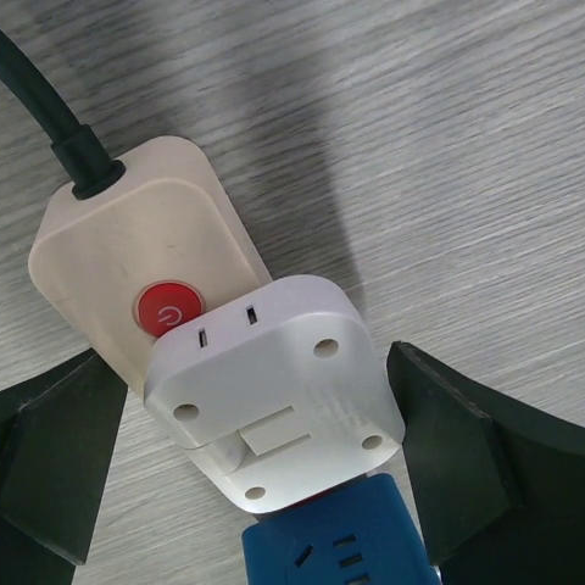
Given the blue plug near <345, 549>, is the white plug near <269, 391> down or up from it in the picture?
=> up
For the white plug near <269, 391>, the stationary target, which direction must the beige power strip near <124, 244> be moved horizontally in the image?
=> right
To reach the red button near <167, 312>, which way would the blue plug near <345, 549> need to slide across the image, right or left?
=> left
Looking at the picture, is the white plug near <269, 391> down or up from the beige power strip near <124, 244>? Just say which.
=> down
The blue plug near <345, 549> stays put while the beige power strip near <124, 244> is moved to it. Is that move closer to the camera or farther from the camera?
=> farther
